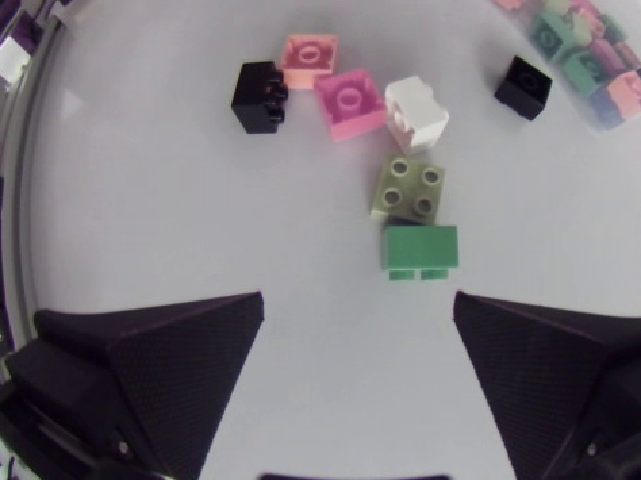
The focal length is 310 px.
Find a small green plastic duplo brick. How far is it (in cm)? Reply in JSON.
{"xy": [421, 250], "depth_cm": 13.1}
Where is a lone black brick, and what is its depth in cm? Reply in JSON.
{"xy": [524, 84], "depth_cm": 16.5}
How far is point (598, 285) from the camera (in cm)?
15.9
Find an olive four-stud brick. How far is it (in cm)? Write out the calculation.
Position in the image: (411, 189)
Endpoints: (377, 185), (439, 200)
Apparent size = √((439 − 377)² + (200 − 185)²) = 64 px
Actual size ≈ 3.1 cm
Depth = focal length × actual size ÷ apparent size = 310 × 3.1 ÷ 64 = 15.0 cm
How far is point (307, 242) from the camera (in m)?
0.161
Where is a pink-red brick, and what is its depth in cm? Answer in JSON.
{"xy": [350, 103], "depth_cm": 16.0}
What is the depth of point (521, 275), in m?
0.160
